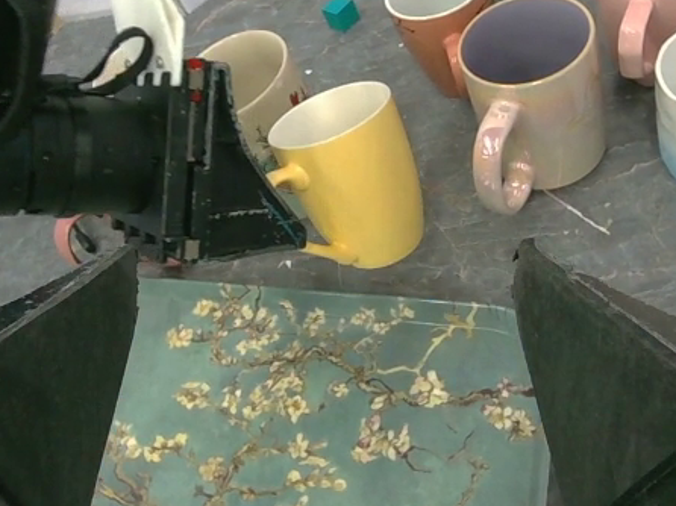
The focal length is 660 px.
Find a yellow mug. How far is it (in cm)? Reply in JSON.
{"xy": [359, 171], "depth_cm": 37.3}
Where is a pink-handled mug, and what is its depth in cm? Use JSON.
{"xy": [532, 85], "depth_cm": 39.2}
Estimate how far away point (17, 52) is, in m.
0.254
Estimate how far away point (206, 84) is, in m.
0.311
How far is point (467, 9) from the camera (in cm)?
48.4
